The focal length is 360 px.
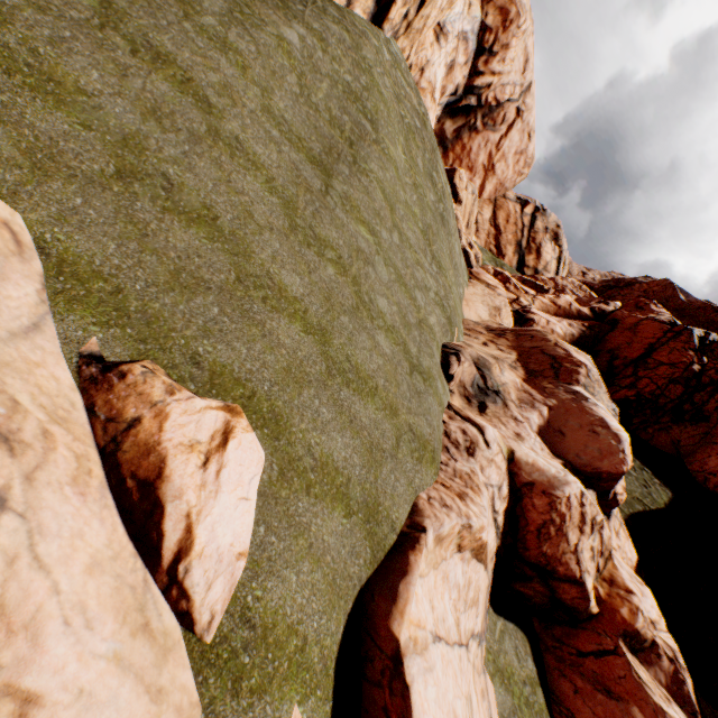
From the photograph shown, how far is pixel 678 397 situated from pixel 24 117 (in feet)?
140

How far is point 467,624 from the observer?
10016mm

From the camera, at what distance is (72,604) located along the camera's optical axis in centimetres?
396

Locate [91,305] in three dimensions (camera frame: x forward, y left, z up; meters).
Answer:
(5.98, 4.46, 0.89)

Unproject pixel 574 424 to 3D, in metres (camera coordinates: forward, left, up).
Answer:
(16.84, -10.13, -3.08)

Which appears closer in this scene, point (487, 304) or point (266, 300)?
point (266, 300)

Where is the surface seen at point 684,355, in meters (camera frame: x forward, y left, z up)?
(32.47, -29.48, 0.36)

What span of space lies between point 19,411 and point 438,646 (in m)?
8.60

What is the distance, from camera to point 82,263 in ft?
20.2

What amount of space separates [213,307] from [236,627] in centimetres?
563

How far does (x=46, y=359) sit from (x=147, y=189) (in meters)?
4.34

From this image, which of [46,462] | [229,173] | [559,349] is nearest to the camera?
[46,462]

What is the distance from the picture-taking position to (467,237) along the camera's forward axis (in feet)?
120

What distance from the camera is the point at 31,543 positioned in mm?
3855

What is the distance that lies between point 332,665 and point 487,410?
1228 centimetres

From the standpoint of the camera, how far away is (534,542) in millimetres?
13570

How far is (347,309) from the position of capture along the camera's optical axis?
11.0m

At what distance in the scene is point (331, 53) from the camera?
16.1m

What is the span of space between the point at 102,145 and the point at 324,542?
9192 mm

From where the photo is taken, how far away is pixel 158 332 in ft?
21.5

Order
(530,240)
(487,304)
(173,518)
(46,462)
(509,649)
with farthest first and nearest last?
(530,240) → (487,304) → (509,649) → (173,518) → (46,462)

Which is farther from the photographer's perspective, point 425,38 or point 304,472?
point 425,38

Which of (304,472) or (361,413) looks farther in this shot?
(361,413)
